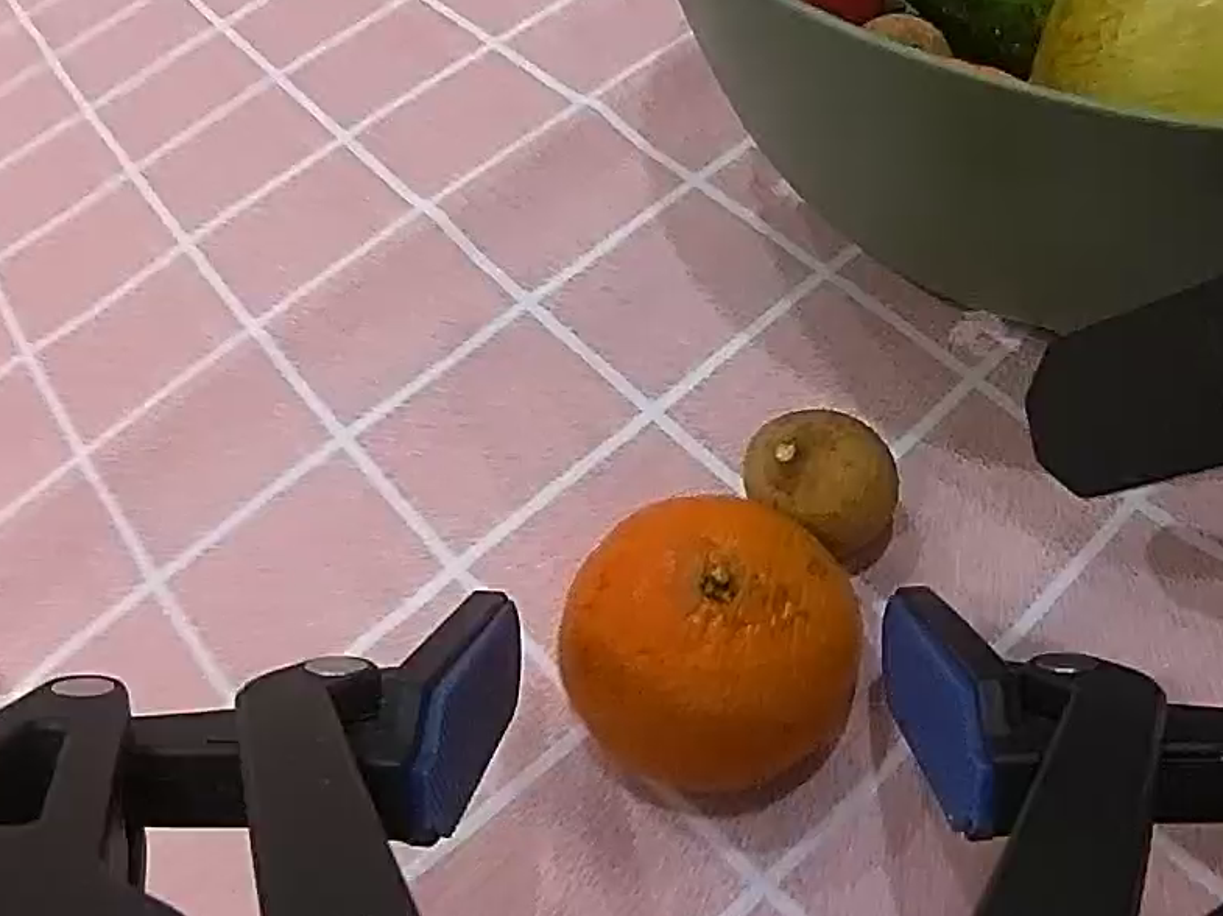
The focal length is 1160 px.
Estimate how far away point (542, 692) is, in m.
0.186
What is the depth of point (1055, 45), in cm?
18.2
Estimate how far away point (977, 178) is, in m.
0.168
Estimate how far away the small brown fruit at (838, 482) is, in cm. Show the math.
True size ≈ 2.7 cm
Opposite edges: (761, 427), (893, 521)
Size in pixels = sqrt((893 - 761)^2 + (521 - 427)^2) = 162 px
Distance = focal length * true size / size in pixels = 1160 * 2.7 / 162 = 19.3 cm
